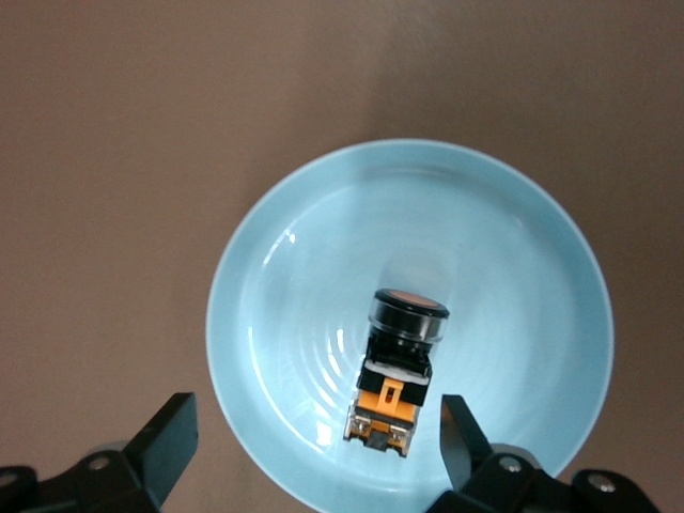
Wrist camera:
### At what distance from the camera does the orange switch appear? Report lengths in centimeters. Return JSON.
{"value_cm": 17.2}

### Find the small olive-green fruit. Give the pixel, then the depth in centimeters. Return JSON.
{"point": null, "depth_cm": null}

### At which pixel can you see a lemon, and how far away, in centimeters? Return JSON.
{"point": null, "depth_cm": null}

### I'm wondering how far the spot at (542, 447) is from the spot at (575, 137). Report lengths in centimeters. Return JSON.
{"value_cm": 14.8}

